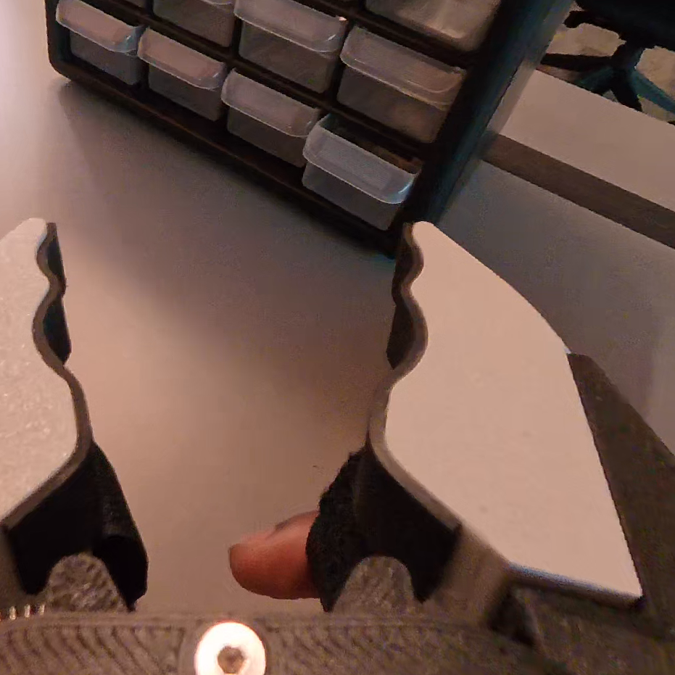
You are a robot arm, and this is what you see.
<question>If I'm looking through this camera, how far away is point (183, 243)? Use mm. Tell me briefly.</question>
<answer>The camera sees point (183, 243) at a depth of 288 mm.</answer>
<question>Does the camera see point (217, 213) at a greater distance than point (69, 325)? Answer yes or no.</question>
<answer>yes</answer>
<question>Need depth of point (510, 573) from the camera. Use mm. Tell me briefly.</question>
<answer>Along the camera's viewing axis, point (510, 573) is 69 mm out.</answer>
<question>How far back from the lens is point (592, 328)? Use mm. Tell me briefly.</question>
<answer>Measured from the camera, point (592, 328) is 338 mm away.</answer>
<question>How far does the camera sit from point (206, 51)? Use mm. Tell me briefly.</question>
<answer>In camera coordinates, point (206, 51) has a depth of 291 mm.</answer>
